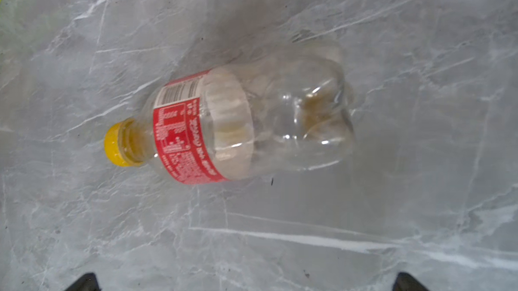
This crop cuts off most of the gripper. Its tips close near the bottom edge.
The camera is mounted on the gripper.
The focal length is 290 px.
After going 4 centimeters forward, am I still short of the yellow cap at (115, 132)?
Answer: yes
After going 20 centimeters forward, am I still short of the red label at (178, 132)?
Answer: no
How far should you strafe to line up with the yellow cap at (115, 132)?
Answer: 85 millimeters to the left
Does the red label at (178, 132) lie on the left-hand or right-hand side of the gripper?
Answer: left
